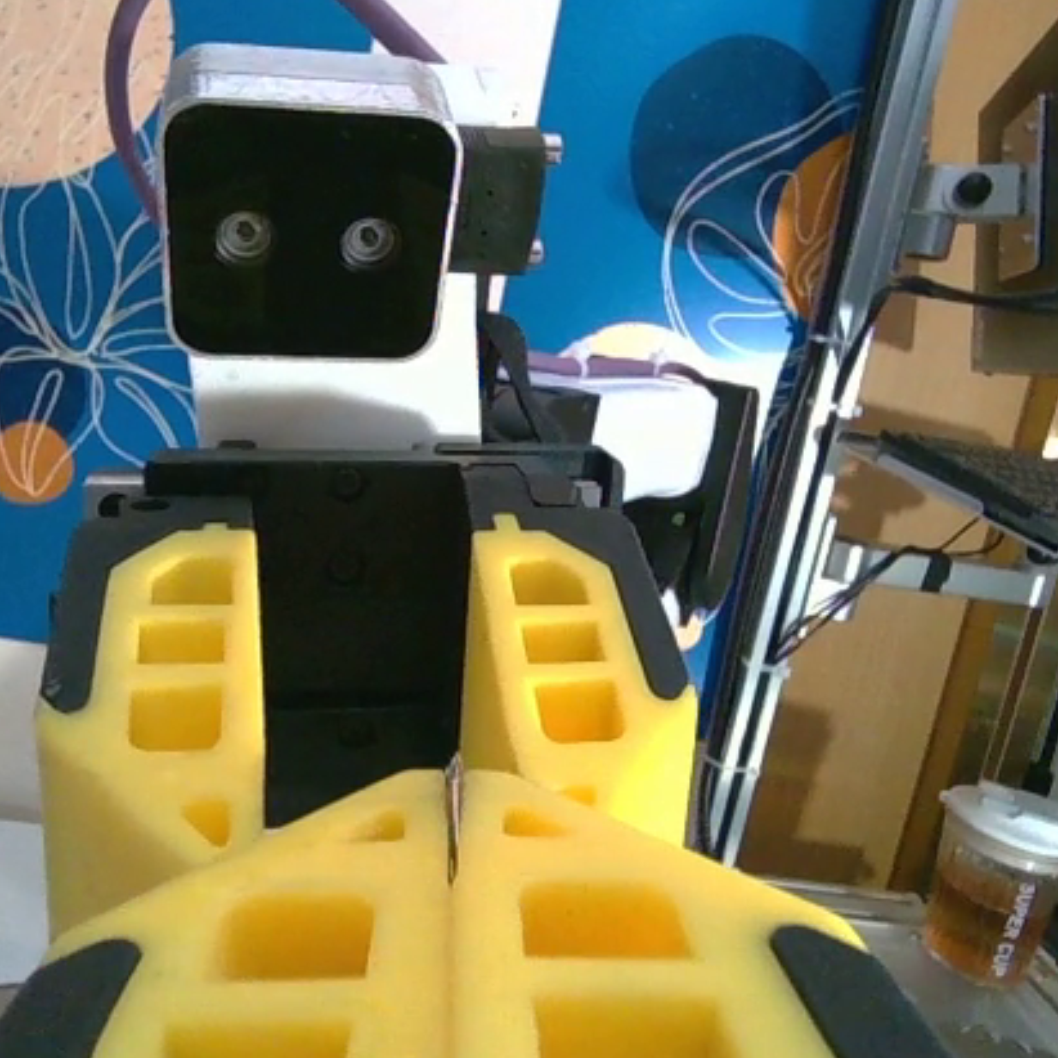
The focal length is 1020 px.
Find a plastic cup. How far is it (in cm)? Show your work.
Position in the image: (1007, 855)
Opposite edges: (968, 973), (1020, 790)
Size in the image = sqrt((1020 - 968)^2 + (973 - 790)^2) = 190 px
True size ≈ 14.5 cm
Distance = focal length * true size / size in the image = 1020 * 14.5 / 190 = 77.8 cm
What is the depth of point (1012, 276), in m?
0.727
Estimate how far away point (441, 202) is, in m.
0.148
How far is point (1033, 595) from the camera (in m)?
0.797
